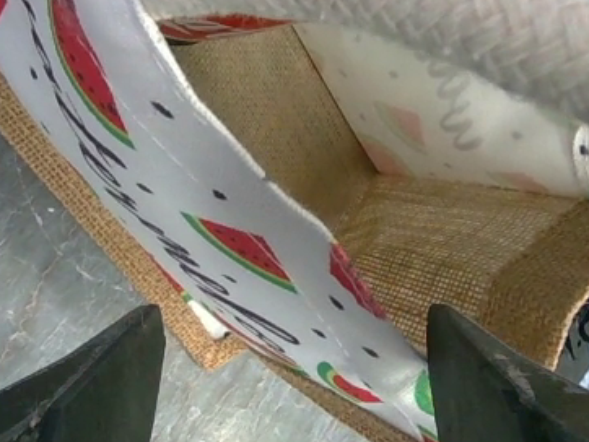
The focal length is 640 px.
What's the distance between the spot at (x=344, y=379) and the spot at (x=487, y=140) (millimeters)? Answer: Estimated: 116mm.
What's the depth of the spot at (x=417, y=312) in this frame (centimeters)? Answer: Looks like 22.1cm.
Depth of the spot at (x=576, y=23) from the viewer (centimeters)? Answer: 6.0cm or so.
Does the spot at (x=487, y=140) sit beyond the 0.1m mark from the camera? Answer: yep
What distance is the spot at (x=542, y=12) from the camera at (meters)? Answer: Somewhere near 0.061m.
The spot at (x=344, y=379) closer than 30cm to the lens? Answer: yep
